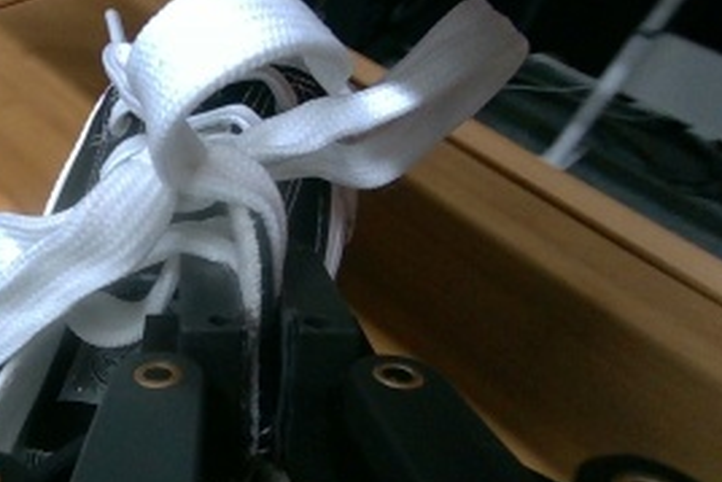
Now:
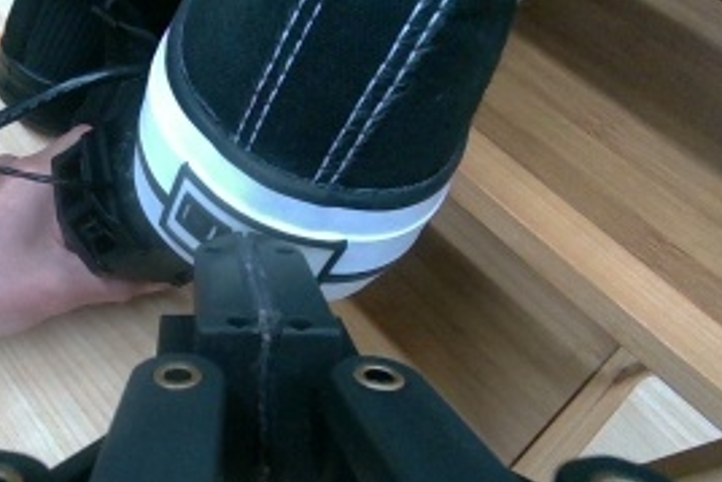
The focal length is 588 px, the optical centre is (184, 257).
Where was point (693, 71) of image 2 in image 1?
[610, 372]
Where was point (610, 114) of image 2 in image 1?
hidden
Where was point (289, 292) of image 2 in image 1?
on the gripper
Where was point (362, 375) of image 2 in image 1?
on the gripper
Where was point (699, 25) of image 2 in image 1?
[611, 296]
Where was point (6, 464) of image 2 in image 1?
on the gripper
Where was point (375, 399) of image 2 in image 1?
on the gripper
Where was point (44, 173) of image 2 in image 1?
out of view
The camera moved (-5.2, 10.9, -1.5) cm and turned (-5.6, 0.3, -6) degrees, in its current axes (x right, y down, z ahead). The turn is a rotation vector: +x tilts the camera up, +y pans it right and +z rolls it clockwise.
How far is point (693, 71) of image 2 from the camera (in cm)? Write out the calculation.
In image 1: (610, 372)
Lens distortion: small
Corrected for the turn = (610, 372) rotated by (5.6, -0.3, 6) degrees = (587, 356)
Parallax in y = 356 − 71 = 285 px
Pixels from centre = 356 − 257 = 99 px
Depth = (focal length × move down − pixels from centre × move ahead) / parallax = (588 × 10.9 − 99 × (-1.5)) / 285 = (6409.2 − (-148.5)) / 285 = 6557.7 / 285 = 23.0 cm
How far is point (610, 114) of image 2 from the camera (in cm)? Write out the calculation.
In image 1: hidden, so can't triangulate
Estimated depth ≈ 20.4 cm
